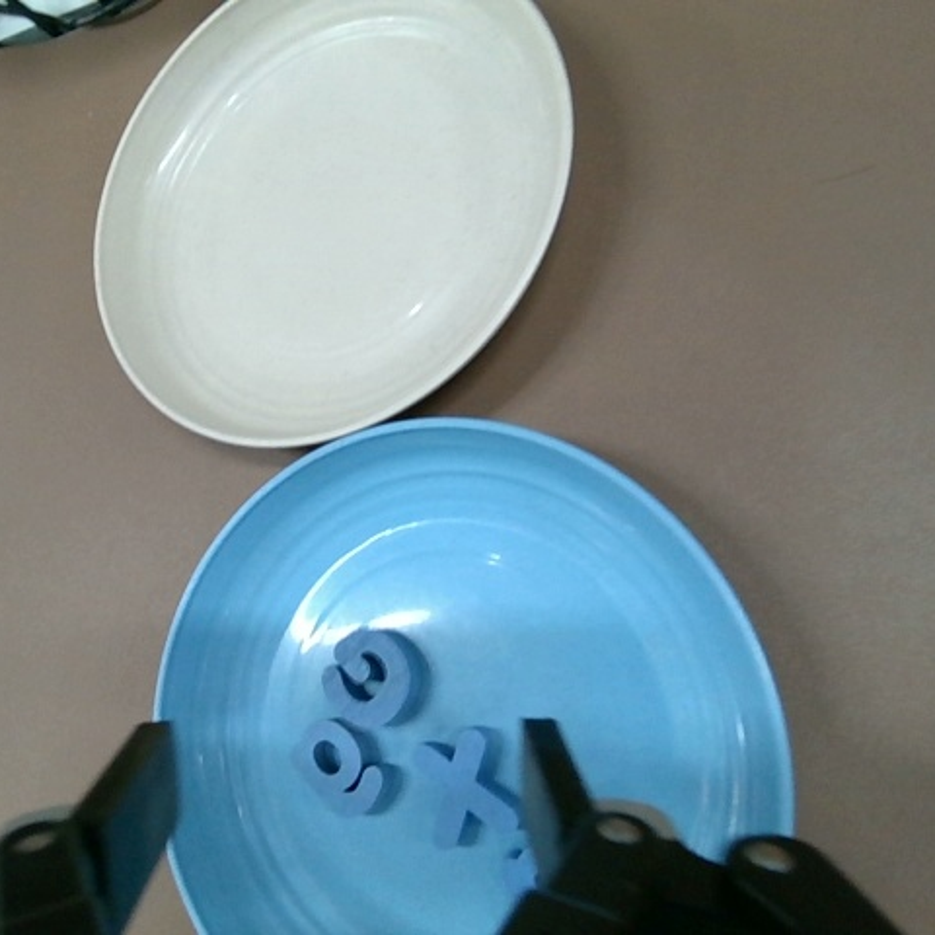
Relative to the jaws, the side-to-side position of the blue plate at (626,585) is 3.1 inches to the right.
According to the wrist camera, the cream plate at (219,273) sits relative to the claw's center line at 4.8 inches up.
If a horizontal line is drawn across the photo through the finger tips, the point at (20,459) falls above it.
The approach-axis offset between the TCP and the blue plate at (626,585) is 2.2 inches.
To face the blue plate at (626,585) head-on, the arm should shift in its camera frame up.
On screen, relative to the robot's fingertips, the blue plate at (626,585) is higher.
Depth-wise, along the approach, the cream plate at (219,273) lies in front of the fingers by 6.4 inches.
